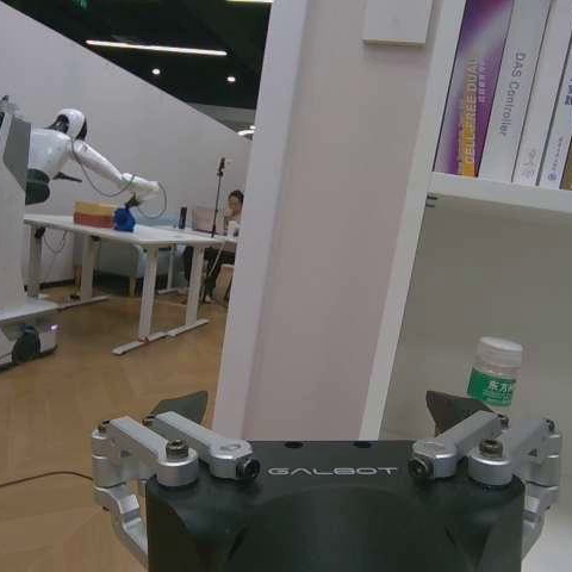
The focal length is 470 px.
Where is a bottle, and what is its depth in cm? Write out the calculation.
Location: (497, 366)
Opposite edges: (472, 368), (517, 379)
Apparent size = √((517 − 472)² + (379 − 368)²) = 46 px
Actual size ≈ 4.1 cm
Depth = focal length × actual size ÷ apparent size = 470 × 4.1 ÷ 46 = 41.9 cm
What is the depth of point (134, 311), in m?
3.933
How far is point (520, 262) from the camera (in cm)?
61.3
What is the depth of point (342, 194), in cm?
67.2
